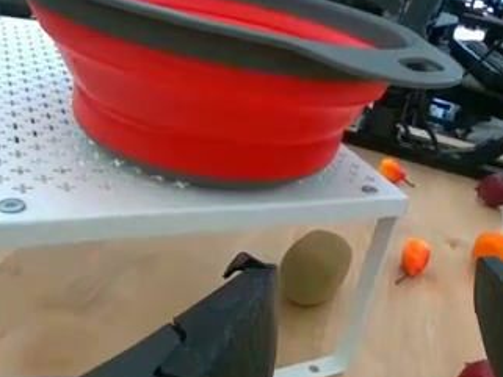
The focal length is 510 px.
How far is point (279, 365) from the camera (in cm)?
33.4
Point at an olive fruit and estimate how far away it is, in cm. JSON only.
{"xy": [317, 265], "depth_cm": 38.0}
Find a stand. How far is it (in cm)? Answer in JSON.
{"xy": [10, 149], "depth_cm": 22.5}
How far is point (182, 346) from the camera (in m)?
0.067
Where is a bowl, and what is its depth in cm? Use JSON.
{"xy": [215, 64], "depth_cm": 17.9}
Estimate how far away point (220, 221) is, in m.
0.227
